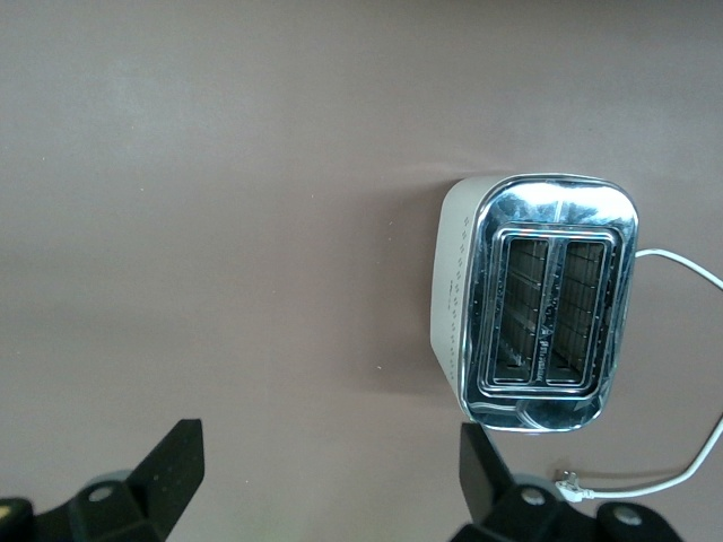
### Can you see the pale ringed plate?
nope

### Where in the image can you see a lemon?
not visible

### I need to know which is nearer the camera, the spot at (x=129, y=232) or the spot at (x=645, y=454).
the spot at (x=129, y=232)

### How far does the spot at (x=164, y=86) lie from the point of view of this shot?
roughly 0.520 m

